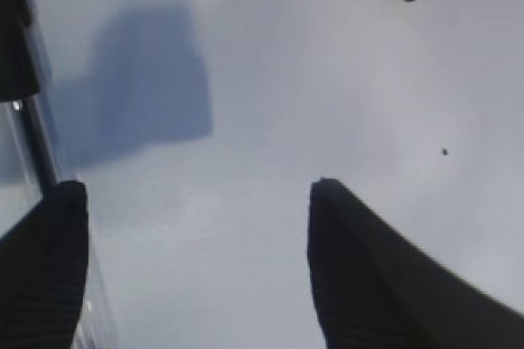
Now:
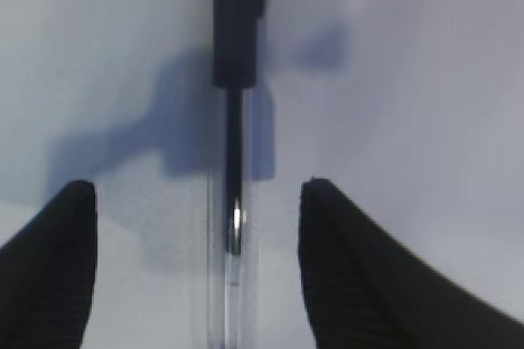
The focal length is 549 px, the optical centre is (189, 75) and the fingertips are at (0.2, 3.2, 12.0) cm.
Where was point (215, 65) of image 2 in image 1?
out of view
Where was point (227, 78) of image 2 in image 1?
[9, 92]
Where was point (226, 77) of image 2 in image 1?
[7, 91]
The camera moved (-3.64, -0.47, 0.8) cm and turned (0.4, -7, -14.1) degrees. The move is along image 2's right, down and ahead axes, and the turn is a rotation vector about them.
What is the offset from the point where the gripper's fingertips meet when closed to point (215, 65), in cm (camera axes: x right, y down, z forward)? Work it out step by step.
Match in image 1: out of view, so can't triangulate
Depth by eye ≈ 13.1 cm
Right of the camera = (x - centre x) * depth / focal length = (215 - 189) * 13.1 / 549 = 0.6 cm
Down from the camera = (y - centre y) * depth / focal length = (65 - 75) * 13.1 / 549 = -0.2 cm
Offset = (right, down, depth) - fingertips = (0.6, -0.2, 13.1) - (0.2, 3.2, 12.0) = (0.4, -3.4, 1.1) cm
Would closing now pinch that exact spot? no
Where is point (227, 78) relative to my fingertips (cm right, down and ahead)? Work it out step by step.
Match in image 1: (9, 92)
Lens distortion: small
Without the rotation = (9, 92) rotated by (-0.4, 7, 14.1) degrees = (81, 60)
Disparity in x = 81 - 227 = -146 px
Pixels from centre = 81 - 189 = -108 px
Depth = (focal length * move right - pixels from centre * move ahead) / disparity = (549 * (-3.64) - (-108) * 0.8) / (-146) = (-1998.36 - (-86.4)) / (-146) = -1911.96 / (-146) = 13.1 cm
Right of the camera = (x - centre x) * depth / focal length = (227 - 189) * 13.1 / 549 = 0.9 cm
Down from the camera = (y - centre y) * depth / focal length = (78 - 75) * 13.1 / 549 = 0.1 cm
Offset = (right, down, depth) - fingertips = (0.9, 0.1, 13.1) - (0.2, 3.2, 12.0) = (0.7, -3.1, 1.1) cm
Would closing now pinch that exact spot? no
